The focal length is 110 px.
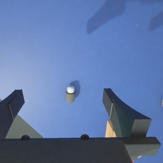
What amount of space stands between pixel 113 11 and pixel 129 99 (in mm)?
192

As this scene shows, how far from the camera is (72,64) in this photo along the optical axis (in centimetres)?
23.1

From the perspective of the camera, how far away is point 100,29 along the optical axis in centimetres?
21.4

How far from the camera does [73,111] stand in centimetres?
27.6

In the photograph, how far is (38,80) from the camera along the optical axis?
234mm

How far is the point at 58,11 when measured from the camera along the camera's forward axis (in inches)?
7.60

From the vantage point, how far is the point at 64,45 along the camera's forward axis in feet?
0.706

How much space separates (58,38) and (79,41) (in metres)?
0.039

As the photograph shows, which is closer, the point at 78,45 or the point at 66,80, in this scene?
the point at 78,45

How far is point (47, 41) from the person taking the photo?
20.8cm

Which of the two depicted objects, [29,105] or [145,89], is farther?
[145,89]

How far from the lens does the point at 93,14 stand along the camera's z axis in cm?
20.3

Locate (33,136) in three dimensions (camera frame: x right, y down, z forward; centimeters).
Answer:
(-58.7, 67.2, 134.6)

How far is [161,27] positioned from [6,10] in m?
0.281

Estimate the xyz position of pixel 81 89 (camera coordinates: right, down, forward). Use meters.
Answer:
(-0.001, 0.019, 0.256)

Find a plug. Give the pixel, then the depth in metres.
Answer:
(70, 94), 0.234 metres

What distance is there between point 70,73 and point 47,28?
0.097 m
